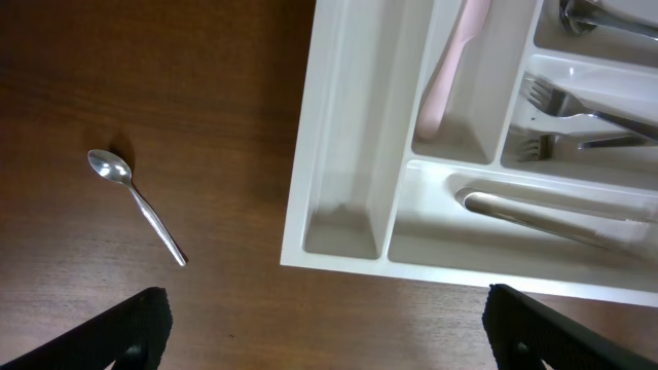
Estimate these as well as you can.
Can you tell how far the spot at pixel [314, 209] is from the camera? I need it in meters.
0.330 meters.

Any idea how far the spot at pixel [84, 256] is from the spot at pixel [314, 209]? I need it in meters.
0.241 meters.

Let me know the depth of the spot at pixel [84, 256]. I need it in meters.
0.339 meters.

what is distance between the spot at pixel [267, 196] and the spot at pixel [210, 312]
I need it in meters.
0.147 meters.

